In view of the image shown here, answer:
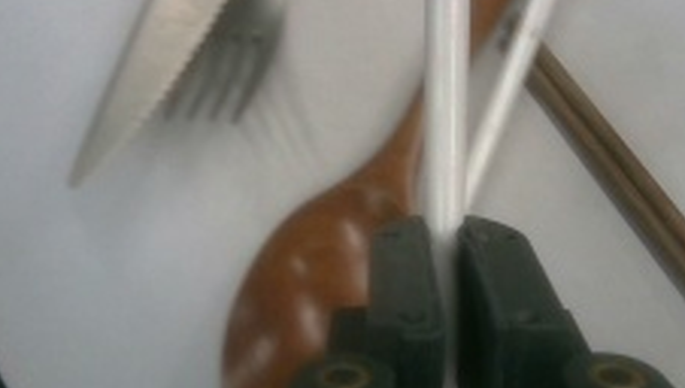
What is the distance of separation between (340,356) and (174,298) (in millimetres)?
114

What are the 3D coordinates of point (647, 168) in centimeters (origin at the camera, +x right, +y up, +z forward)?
(8.6, 0.7, 18.0)

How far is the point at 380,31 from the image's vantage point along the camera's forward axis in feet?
0.620

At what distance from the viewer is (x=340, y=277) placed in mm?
157

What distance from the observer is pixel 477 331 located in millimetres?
78

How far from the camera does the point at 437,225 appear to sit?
0.283 ft

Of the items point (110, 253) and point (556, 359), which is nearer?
point (556, 359)

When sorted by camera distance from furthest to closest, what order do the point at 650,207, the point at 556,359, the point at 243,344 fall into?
the point at 650,207, the point at 243,344, the point at 556,359

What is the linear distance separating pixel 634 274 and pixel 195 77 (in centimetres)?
13.1

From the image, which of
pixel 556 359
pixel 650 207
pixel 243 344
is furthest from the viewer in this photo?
pixel 650 207

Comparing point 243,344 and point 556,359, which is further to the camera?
point 243,344

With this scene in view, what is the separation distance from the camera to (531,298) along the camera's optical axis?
2.94 inches

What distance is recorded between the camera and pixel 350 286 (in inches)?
6.17

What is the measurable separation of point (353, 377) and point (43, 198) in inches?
5.54

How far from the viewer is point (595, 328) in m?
0.172

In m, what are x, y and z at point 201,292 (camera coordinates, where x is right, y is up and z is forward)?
(-0.037, -0.026, 0.175)

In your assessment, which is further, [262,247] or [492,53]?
[492,53]

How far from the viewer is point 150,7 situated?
0.169m

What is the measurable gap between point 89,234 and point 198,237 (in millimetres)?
29

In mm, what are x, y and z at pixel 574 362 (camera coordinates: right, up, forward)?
(25, -18, 68)

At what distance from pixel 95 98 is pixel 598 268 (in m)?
0.145

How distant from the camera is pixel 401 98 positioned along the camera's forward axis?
18.5cm

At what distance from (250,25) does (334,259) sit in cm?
7.1
